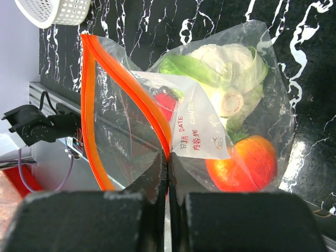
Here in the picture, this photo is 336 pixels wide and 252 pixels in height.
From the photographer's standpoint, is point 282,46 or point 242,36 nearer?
point 282,46

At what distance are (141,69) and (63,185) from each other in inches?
19.68

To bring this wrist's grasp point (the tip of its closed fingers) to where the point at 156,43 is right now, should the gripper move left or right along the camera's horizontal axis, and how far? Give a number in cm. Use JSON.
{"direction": "left", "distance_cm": 2.4}

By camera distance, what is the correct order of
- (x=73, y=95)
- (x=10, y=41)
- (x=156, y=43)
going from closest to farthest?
(x=156, y=43)
(x=73, y=95)
(x=10, y=41)

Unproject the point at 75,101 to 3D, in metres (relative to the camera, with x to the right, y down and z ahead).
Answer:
(-0.265, -0.074, 0.568)

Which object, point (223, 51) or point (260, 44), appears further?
point (260, 44)

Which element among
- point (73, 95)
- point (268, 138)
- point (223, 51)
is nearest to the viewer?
point (223, 51)

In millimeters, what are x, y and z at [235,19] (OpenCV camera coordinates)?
(93, -155, 289)

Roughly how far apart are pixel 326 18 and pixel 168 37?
224 millimetres

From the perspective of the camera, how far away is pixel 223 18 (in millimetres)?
299

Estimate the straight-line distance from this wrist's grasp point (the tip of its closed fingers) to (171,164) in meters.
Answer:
0.034

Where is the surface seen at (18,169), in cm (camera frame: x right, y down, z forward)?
(-58.0, 15.7, 77.5)

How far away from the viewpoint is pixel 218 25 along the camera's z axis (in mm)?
305

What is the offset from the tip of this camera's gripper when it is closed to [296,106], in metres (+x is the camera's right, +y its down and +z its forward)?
(0.163, -0.047, 0.111)

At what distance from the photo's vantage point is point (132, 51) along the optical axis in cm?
41.3

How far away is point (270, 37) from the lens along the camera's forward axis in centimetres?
26.7

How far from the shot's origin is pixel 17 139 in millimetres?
436

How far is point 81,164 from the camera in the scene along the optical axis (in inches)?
22.79

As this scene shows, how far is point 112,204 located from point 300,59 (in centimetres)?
29.3

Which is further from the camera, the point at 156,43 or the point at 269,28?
the point at 156,43

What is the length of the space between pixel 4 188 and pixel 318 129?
0.923 metres

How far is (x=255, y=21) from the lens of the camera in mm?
274

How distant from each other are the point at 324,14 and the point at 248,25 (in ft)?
0.279

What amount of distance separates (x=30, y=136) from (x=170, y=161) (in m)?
0.453

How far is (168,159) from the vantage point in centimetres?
12.6

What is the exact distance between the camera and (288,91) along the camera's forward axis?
0.264 metres

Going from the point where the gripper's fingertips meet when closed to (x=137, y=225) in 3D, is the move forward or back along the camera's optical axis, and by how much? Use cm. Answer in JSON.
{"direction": "back", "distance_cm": 11.5}
